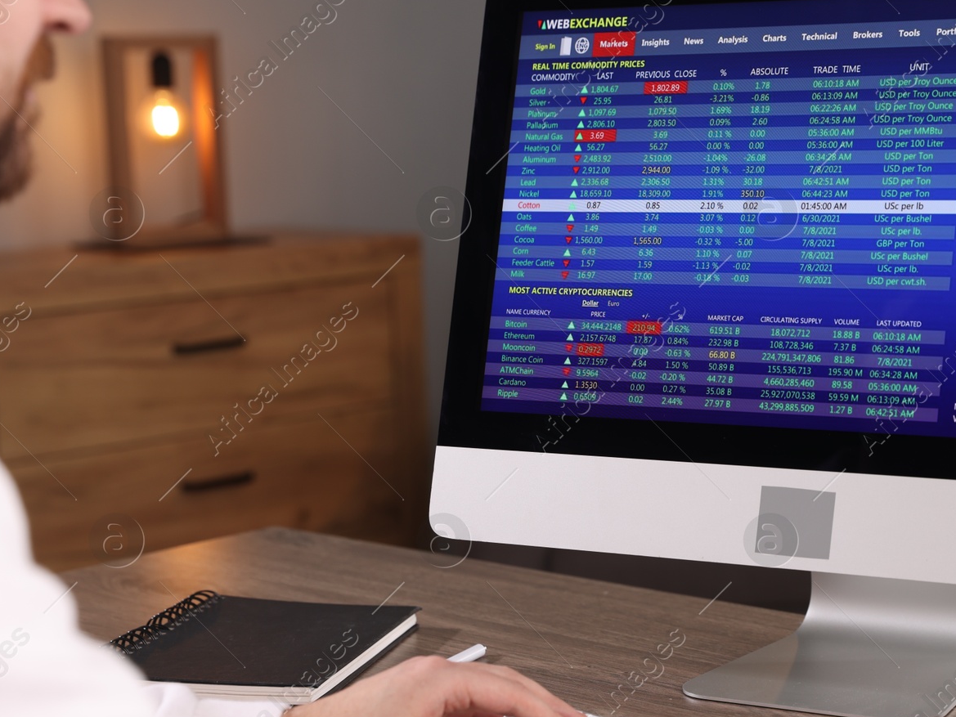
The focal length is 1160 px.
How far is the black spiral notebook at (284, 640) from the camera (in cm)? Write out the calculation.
Edges: (115, 638), (375, 659)
Physical size ~ 23.0 cm
Size in pixels = sqrt((375 - 115)**2 + (659 - 638)**2) = 261 px
Distance = focal length * physical size / size in pixels = 1160 * 23.0 / 261 = 102.2 cm
